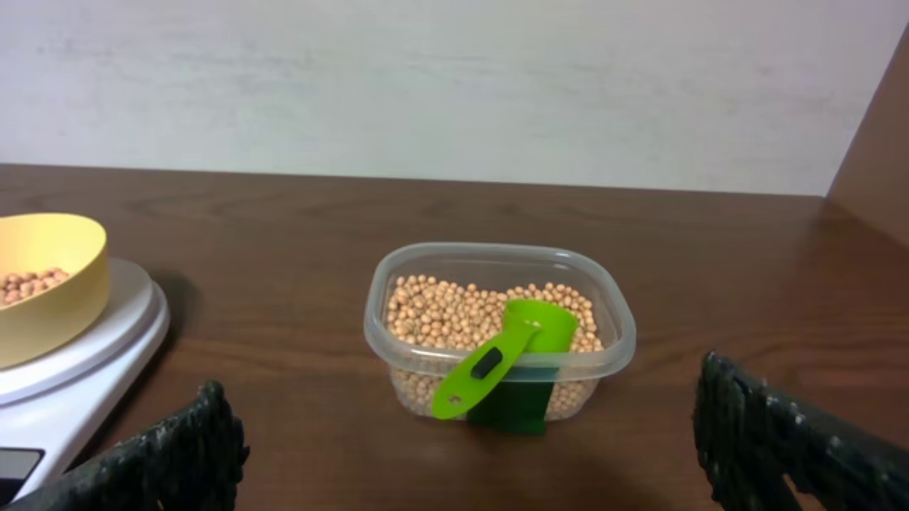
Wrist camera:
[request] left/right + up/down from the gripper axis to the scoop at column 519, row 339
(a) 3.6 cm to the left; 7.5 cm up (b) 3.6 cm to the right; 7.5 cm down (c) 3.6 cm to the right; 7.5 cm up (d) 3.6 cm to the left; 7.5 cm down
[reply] b
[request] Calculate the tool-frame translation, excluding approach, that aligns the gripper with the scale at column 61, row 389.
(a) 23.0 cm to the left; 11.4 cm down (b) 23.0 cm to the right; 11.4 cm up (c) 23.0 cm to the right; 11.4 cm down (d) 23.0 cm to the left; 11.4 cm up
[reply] a
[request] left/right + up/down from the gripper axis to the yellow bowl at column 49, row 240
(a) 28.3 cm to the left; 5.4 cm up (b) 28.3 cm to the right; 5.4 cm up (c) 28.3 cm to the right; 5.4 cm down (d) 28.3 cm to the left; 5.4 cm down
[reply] d
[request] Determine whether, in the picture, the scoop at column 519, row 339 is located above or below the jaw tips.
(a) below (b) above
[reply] b
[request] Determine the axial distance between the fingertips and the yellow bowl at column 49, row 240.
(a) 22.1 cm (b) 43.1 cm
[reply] a
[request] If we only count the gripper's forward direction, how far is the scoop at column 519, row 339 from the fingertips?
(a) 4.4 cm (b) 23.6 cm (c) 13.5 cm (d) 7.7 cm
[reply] c
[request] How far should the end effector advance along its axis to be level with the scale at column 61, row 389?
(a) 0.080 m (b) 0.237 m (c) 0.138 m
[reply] c
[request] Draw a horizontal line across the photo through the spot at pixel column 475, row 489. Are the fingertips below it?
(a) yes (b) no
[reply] b
